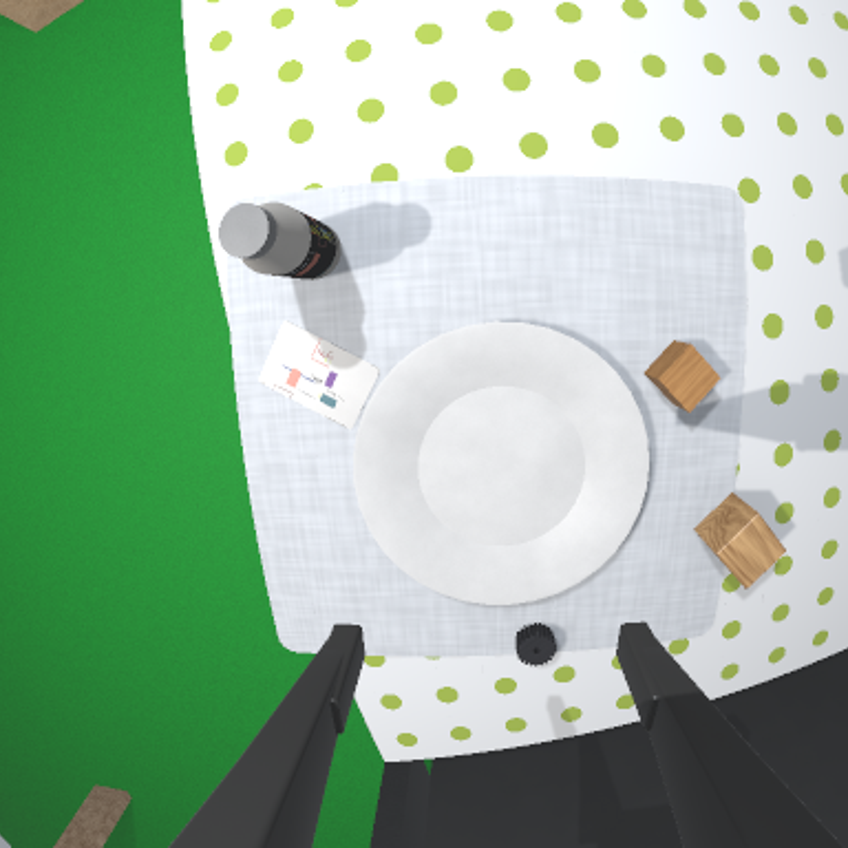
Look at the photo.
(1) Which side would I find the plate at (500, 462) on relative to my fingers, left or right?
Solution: right
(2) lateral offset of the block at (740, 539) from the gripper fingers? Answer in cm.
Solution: right by 20.5 cm
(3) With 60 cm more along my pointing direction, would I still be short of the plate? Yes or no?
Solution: no
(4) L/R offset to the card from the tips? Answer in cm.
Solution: left by 12.4 cm
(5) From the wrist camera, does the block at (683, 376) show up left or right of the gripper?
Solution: right
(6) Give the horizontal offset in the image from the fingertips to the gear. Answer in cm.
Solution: right by 4.9 cm
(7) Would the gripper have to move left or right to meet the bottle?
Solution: left
